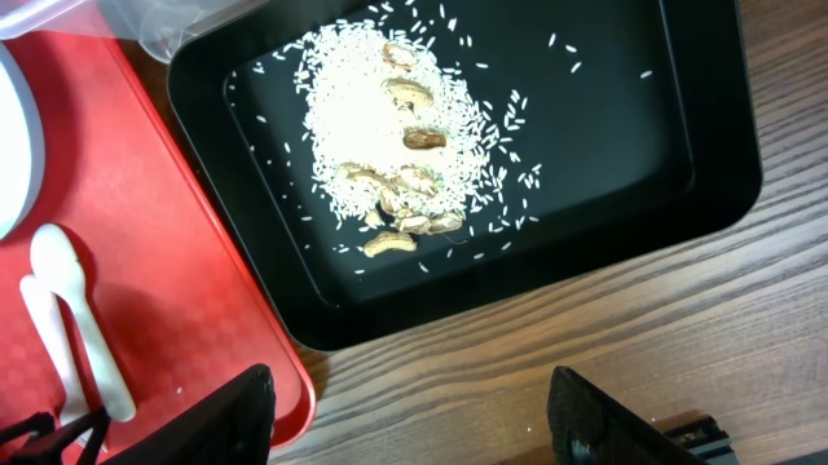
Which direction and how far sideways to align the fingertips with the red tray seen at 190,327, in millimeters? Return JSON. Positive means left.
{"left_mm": 158}
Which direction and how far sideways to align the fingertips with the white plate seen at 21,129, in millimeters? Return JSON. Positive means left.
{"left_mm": 229}
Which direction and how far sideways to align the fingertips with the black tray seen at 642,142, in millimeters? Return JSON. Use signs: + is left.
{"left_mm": -133}
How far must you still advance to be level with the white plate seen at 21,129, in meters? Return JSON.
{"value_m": 0.173}
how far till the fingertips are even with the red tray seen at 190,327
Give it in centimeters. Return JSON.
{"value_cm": 16.9}
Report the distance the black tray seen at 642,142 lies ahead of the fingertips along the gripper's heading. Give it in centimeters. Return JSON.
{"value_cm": 17.0}
